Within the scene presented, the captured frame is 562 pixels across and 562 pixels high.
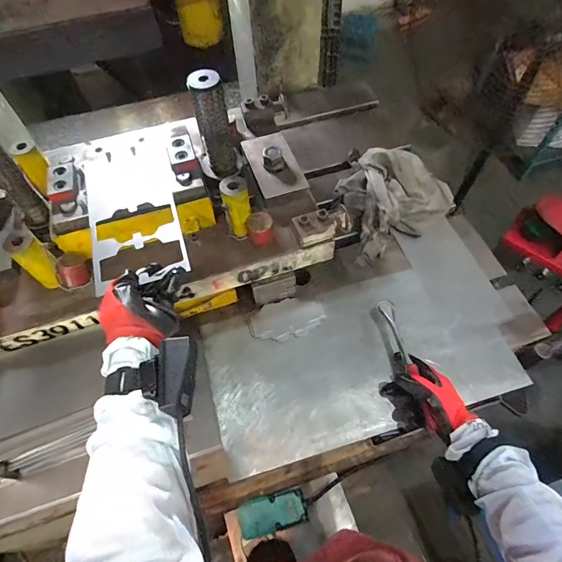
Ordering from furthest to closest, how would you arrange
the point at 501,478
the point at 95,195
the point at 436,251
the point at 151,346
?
the point at 436,251, the point at 95,195, the point at 501,478, the point at 151,346

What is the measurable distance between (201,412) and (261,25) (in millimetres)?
843

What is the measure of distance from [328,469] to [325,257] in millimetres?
901

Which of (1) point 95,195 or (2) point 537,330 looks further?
(2) point 537,330

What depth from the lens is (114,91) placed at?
200.7 centimetres

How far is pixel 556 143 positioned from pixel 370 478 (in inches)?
73.68

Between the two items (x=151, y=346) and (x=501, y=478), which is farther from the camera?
(x=501, y=478)

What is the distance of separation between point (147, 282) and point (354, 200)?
51.8cm

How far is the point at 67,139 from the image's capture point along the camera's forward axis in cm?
131.4

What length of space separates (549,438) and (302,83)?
5.500 feet

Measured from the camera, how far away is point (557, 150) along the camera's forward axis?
201.7cm

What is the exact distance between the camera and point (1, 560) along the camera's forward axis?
1321mm

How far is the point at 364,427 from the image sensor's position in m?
0.60

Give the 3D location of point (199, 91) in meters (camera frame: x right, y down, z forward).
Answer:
(-0.111, -0.257, 0.517)

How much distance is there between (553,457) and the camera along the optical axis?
61.98 inches

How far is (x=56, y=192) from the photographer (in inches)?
22.05

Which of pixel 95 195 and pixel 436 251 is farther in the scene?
pixel 436 251

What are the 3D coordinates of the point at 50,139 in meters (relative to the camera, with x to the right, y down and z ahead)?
(-0.783, -0.481, 1.300)

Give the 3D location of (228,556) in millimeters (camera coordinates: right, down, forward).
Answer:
(-164, 869, 1203)

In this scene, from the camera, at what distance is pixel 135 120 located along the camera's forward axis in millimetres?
1340

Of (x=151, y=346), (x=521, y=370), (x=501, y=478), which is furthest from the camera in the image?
(x=521, y=370)

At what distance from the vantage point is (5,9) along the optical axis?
33.9cm

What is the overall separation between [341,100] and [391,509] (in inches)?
52.08
